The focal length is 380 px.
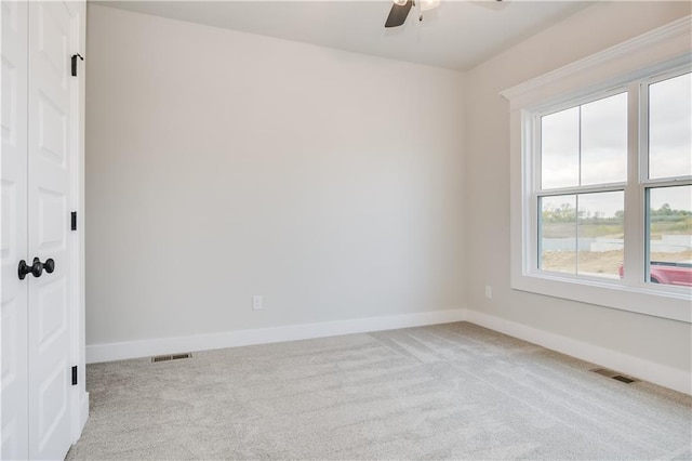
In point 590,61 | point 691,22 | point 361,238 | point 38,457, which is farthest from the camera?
point 361,238

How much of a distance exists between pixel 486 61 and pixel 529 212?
1.70 m

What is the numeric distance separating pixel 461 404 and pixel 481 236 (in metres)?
2.26

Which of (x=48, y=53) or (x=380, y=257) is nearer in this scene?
(x=48, y=53)

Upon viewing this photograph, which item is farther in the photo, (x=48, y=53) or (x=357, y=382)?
(x=357, y=382)

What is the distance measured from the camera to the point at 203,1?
116 inches

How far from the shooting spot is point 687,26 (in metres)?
2.40

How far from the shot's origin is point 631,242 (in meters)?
2.79

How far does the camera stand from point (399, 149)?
159 inches

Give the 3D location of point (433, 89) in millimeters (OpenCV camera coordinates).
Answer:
(969, -1572, 4203)

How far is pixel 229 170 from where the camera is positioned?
3369mm

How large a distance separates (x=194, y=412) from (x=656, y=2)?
4014mm

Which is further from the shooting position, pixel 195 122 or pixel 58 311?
pixel 195 122

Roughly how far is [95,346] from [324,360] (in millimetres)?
1815

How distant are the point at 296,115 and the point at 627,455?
334cm

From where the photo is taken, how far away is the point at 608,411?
2.19m

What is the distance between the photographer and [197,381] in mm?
2613

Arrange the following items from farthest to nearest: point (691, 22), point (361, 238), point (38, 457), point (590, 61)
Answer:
point (361, 238) → point (590, 61) → point (691, 22) → point (38, 457)

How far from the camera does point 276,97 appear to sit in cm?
352

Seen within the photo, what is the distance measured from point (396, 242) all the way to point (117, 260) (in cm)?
258

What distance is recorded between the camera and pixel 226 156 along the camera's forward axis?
3359 millimetres

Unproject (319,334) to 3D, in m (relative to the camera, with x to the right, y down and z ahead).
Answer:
(-0.26, 1.01, 3.66)

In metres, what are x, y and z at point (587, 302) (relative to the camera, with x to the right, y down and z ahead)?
(1.95, 0.58, 3.04)
